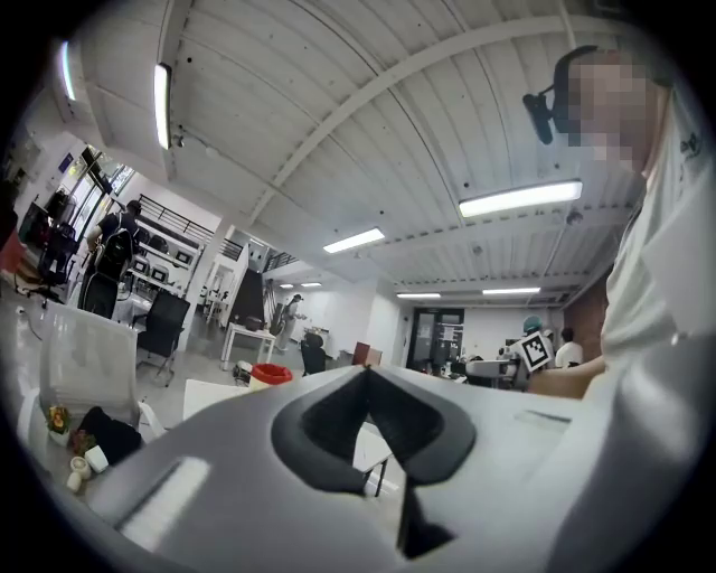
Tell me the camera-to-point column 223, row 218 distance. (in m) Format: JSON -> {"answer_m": 2.69}
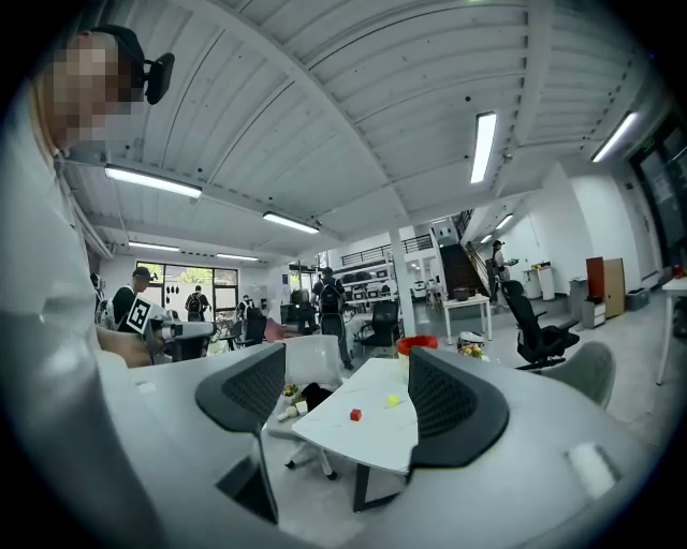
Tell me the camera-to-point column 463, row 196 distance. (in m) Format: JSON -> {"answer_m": 2.92}
